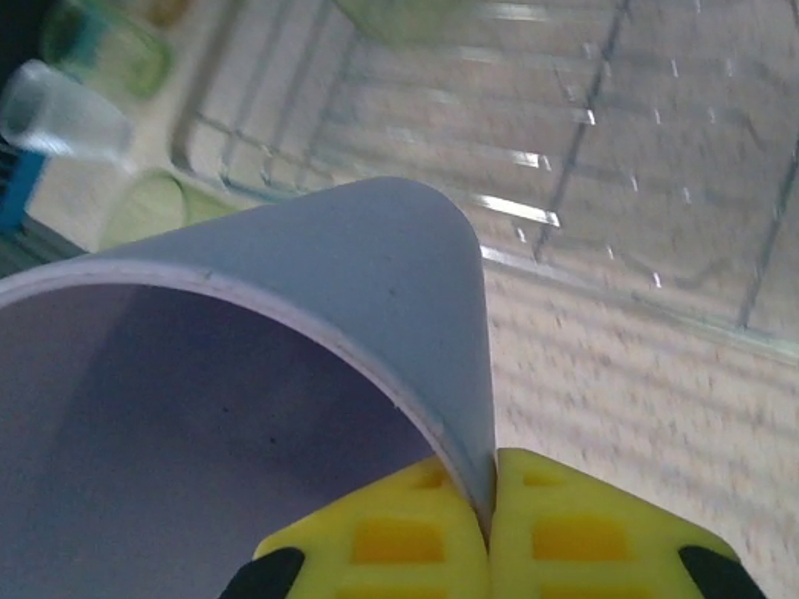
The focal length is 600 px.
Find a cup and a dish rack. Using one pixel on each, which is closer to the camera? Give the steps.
Cup: pixel (48, 115), depth ≈ 50.2 cm
Dish rack: pixel (689, 109), depth ≈ 33.2 cm
Comparison: 33.2 < 50.2
Closer to the camera: dish rack
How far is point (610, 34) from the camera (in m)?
0.36
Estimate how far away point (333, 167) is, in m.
0.44
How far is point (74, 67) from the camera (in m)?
0.53
